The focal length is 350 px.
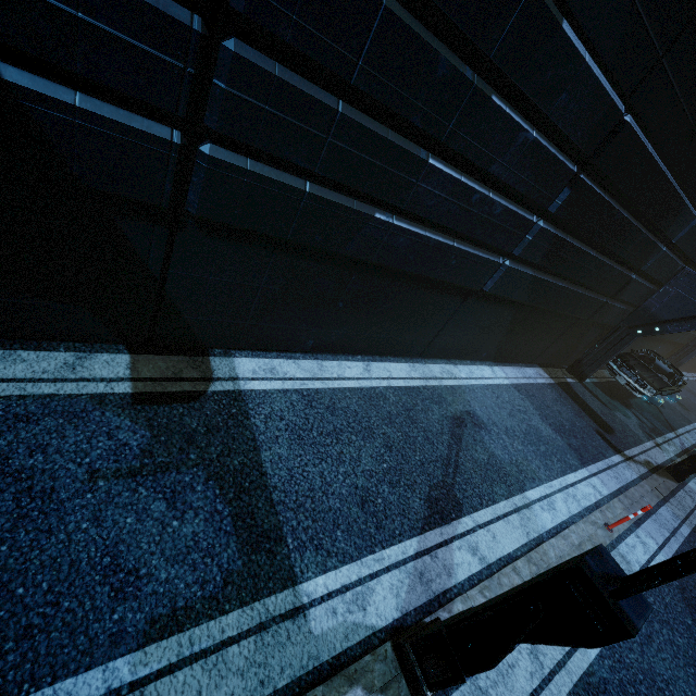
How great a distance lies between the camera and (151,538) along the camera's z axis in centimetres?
355

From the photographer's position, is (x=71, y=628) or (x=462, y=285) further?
(x=462, y=285)

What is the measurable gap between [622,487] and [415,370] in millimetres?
6324

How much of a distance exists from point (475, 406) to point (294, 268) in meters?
5.75

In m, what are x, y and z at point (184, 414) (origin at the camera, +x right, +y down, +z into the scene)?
(-2.22, 0.91, 4.73)

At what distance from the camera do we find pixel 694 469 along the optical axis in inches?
416

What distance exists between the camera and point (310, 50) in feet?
10.9

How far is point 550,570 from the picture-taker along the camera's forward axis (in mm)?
2932

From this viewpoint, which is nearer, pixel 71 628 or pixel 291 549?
pixel 71 628

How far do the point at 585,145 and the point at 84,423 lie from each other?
8280mm

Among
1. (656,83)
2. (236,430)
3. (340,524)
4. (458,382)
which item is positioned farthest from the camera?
(458,382)

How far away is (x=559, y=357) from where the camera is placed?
13.3 meters

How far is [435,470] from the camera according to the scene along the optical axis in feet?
20.4

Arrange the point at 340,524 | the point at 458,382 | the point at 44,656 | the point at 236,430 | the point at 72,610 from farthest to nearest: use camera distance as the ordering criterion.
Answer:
the point at 458,382, the point at 236,430, the point at 340,524, the point at 72,610, the point at 44,656

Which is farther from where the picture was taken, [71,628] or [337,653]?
[337,653]

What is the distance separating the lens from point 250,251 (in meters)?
4.83

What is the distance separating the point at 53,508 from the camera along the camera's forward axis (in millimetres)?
3367

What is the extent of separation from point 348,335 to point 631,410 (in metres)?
13.7

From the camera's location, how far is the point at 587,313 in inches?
425

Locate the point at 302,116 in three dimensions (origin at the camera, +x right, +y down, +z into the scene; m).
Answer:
(-0.48, -2.47, 3.71)

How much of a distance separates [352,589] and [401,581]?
734 millimetres

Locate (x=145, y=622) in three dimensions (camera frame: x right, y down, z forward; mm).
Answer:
(-1799, 2435, 3086)

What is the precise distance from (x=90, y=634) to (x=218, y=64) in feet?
16.7
